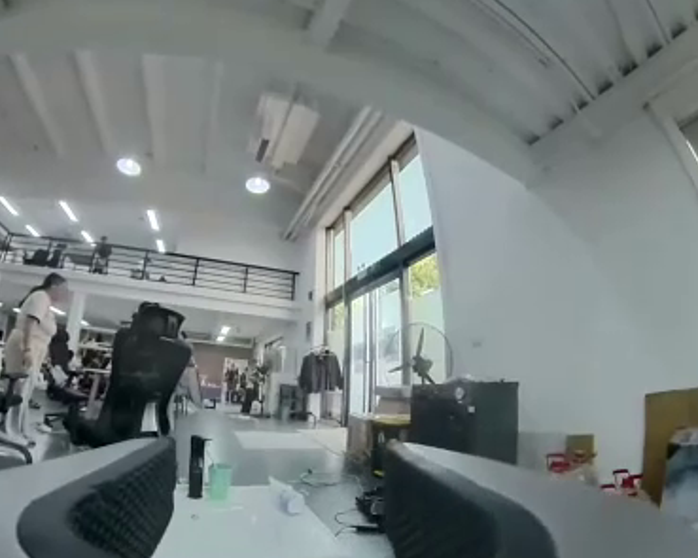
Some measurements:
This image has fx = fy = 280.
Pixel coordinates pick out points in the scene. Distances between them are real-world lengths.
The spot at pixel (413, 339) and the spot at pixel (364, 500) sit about 2.44 metres from each other.
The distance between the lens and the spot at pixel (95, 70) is 3.47 metres.
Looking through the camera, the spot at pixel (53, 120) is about 3.94 metres away.
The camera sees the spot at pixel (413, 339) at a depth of 3.95 metres.
